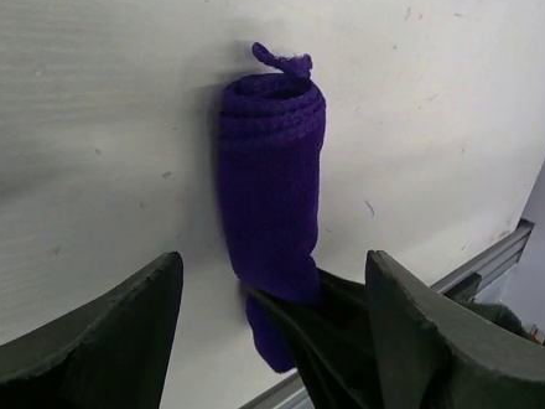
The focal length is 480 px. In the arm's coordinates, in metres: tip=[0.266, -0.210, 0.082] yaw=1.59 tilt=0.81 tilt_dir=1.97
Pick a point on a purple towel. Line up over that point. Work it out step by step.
Purple towel: at (273, 118)
Going straight down, the gripper lands at: (149, 164)
Gap right in the image ≈ 0.040 m
Gap up in the image ≈ 0.016 m
Image right, in the arm's axes = (cos(yaw), sin(yaw)) = (cos(1.59), sin(1.59)) = (-0.019, 1.000)
Image up, in the arm's axes = (-sin(yaw), cos(yaw)) = (-1.000, -0.019)
Move = gap right × image right + gap up × image up = 0.040 × (-0.019, 1.000) + 0.016 × (-1.000, -0.019) = (-0.017, 0.040) m
Target = tip + move = (0.266, -0.210) + (-0.017, 0.040) = (0.249, -0.170) m
Distance to move = √((-0.017)² + 0.040²) = 0.043 m
Lined up before the move (within 0.02 m)? 0.043 ≥ 0.02, so no
